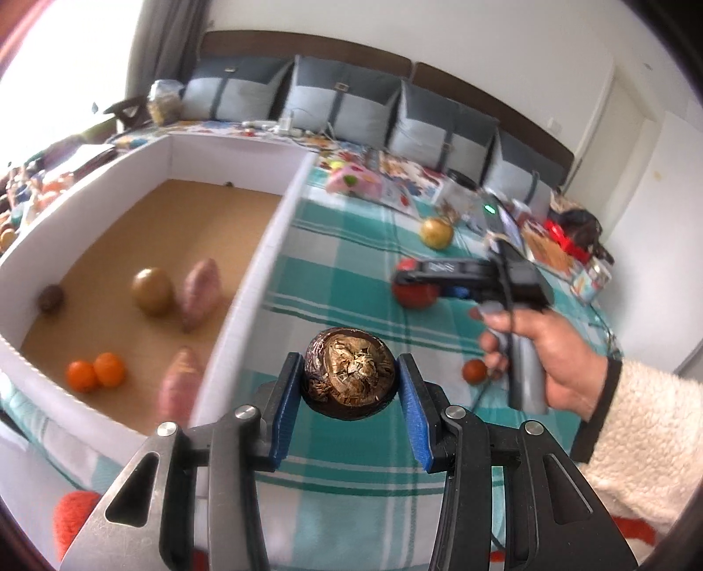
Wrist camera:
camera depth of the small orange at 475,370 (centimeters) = 28
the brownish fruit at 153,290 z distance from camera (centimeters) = 21
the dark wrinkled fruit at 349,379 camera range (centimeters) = 10
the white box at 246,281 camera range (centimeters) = 18
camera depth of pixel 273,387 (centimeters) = 9
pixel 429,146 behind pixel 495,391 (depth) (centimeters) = 91
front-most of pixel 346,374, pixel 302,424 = pixel 346,374
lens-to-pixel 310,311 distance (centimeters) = 31
